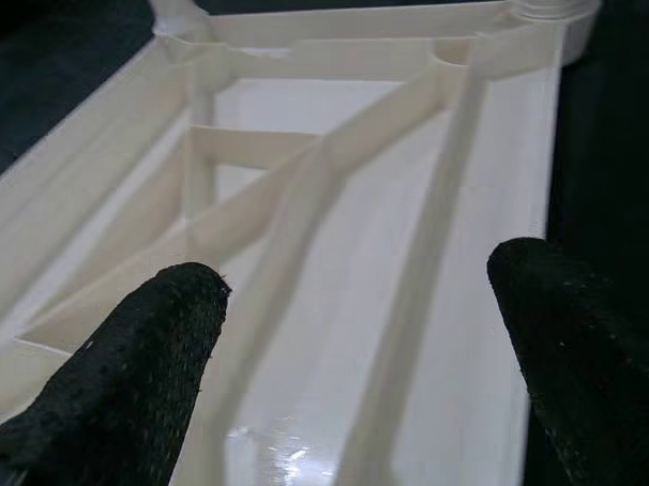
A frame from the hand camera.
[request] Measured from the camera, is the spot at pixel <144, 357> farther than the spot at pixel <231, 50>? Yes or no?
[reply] No
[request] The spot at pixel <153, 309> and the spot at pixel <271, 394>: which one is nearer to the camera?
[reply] spot at pixel <153, 309>
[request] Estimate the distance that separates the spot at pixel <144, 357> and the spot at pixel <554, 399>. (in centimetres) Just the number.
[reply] 6.8
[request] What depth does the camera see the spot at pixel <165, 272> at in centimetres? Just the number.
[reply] 9.2
